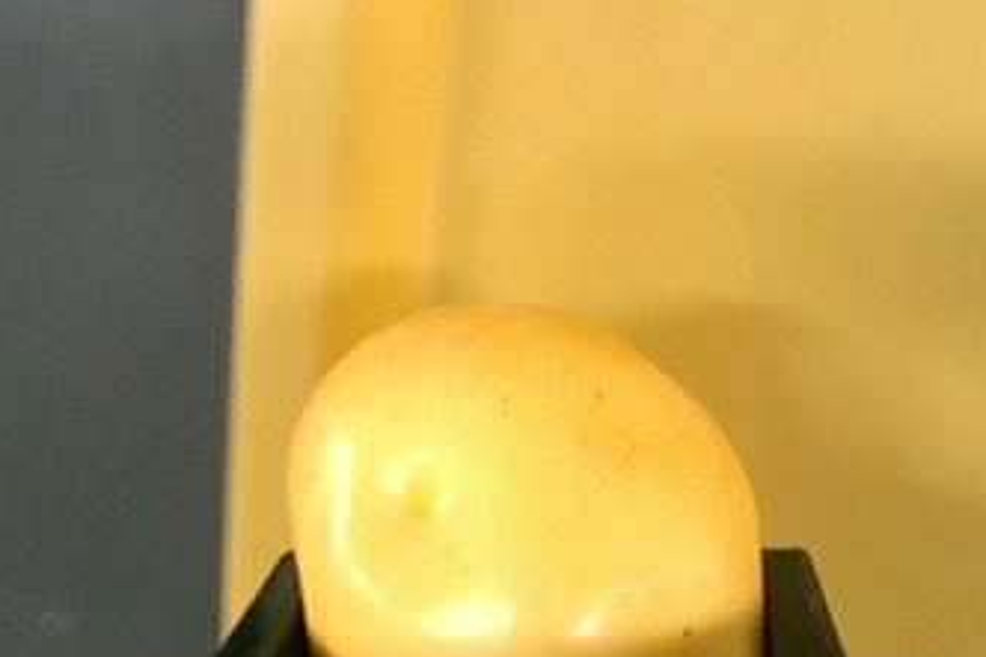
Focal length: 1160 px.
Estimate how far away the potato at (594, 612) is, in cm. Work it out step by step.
Physical size ~ 5.3 cm
Edges: (307, 620), (762, 608)
Apparent size = sqrt((762 - 307)**2 + (620 - 608)**2) = 455 px
Distance = focal length * physical size / apparent size = 1160 * 5.3 / 455 = 13.5 cm
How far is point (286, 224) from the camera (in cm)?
17.9
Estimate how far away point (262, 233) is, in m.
0.179
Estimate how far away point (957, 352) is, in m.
0.196
